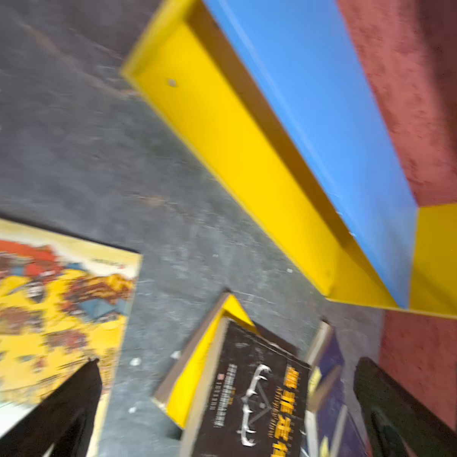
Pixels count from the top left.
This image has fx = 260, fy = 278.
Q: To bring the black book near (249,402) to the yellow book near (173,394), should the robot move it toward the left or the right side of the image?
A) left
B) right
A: A
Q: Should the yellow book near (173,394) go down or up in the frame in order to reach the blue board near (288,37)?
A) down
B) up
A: B
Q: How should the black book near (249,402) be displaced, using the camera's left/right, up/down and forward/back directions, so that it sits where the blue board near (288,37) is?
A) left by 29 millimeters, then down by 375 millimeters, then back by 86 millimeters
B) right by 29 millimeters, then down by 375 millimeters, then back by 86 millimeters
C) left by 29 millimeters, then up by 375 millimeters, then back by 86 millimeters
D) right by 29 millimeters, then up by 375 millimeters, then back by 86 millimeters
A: D
